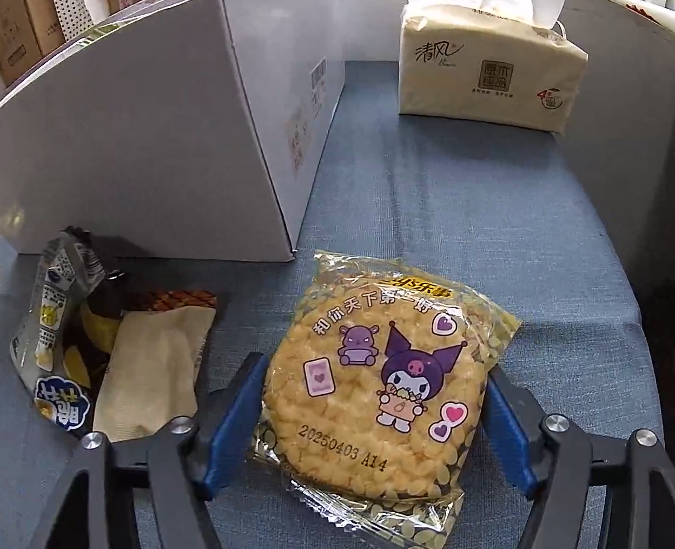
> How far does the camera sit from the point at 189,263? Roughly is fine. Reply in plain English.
I'd say 0.16 m.
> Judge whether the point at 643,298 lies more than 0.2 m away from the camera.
Yep.
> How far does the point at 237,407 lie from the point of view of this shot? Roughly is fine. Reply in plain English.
Close to 0.09 m.
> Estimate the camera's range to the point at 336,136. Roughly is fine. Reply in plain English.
The depth is 0.21 m.
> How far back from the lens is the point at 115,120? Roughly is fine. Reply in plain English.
Estimated at 0.09 m.
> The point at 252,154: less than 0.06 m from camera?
Nope.
